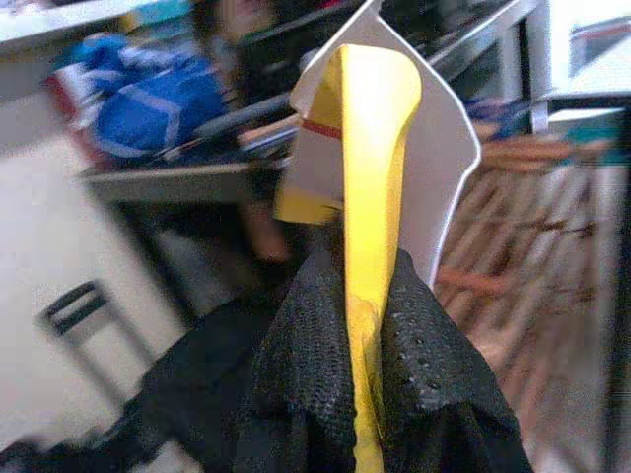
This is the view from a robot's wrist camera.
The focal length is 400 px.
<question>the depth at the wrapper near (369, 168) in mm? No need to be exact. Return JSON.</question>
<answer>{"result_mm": 78}</answer>
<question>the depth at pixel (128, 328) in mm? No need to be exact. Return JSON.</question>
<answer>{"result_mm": 1014}</answer>
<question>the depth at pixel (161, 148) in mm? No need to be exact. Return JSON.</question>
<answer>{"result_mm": 756}</answer>
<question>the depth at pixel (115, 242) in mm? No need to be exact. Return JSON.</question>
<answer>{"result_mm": 997}</answer>
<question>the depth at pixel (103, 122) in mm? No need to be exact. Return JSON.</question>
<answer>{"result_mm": 763}</answer>
